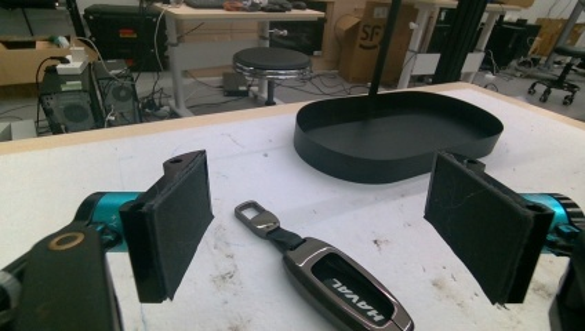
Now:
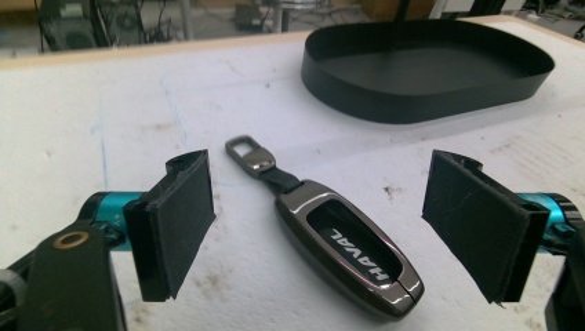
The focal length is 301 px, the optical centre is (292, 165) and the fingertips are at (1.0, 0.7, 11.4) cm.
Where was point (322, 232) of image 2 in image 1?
[324, 282]
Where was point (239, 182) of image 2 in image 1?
[249, 242]
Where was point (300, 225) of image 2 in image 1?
[306, 276]
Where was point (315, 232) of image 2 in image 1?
[319, 282]
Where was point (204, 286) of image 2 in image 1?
out of view
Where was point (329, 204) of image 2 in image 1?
[328, 258]
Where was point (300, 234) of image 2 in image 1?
[307, 284]
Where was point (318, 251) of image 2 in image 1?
[323, 298]
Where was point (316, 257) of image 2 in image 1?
[322, 303]
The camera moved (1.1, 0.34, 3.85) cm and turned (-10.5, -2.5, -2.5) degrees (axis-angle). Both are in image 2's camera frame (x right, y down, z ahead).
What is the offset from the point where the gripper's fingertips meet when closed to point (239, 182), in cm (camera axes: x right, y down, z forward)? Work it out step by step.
Same point in image 1: (249, 242)
Lens distortion: small
With the camera's turn undone = (249, 242) rotated by (10.5, 2.5, 2.5) degrees = (261, 183)
Disparity in x = 261 − 239 = 22 px
Pixels from centre = 261 − 292 = -31 px
Depth = (focal length × move right − pixels from centre × move ahead) ÷ disparity = (301 × 1.1 − (-31) × 3.85) ÷ 22 = (331.1 − (-119.35)) ÷ 22 = 450.45 ÷ 22 = 20.5 cm
Right of the camera = (x − centre x) × depth ÷ focal length = (239 − 292) × 20.5 ÷ 301 = -3.6 cm
Down from the camera = (y − centre y) × depth ÷ focal length = (182 − 165) × 20.5 ÷ 301 = 1.2 cm
From the fingertips = (right, down, depth) − fingertips = (-3.6, 1.2, 20.5) − (1.0, 0.7, 11.4) = (-4.6, 0.5, 9.1) cm
Would the fingertips close on that exact spot? no
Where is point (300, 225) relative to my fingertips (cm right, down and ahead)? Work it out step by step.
Same point in image 1: (306, 276)
Lens distortion: small
With the camera's turn undone = (306, 276) rotated by (10.5, 2.5, 2.5) degrees = (315, 218)
Disparity in x = 315 − 300 = 15 px
Pixels from centre = 315 − 292 = 23 px
Depth = (focal length × move right − pixels from centre × move ahead) ÷ disparity = (301 × 1.1 − 23 × 3.85) ÷ 15 = (331.1 − 88.55) ÷ 15 = 242.55 ÷ 15 = 16.2 cm
Right of the camera = (x − centre x) × depth ÷ focal length = (300 − 292) × 16.2 ÷ 301 = 0.4 cm
Down from the camera = (y − centre y) × depth ÷ focal length = (225 − 165) × 16.2 ÷ 301 = 3.2 cm
From the fingertips = (right, down, depth) − fingertips = (0.4, 3.2, 16.2) − (1.0, 0.7, 11.4) = (-0.6, 2.5, 4.8) cm
Would the fingertips close on that exact spot? no
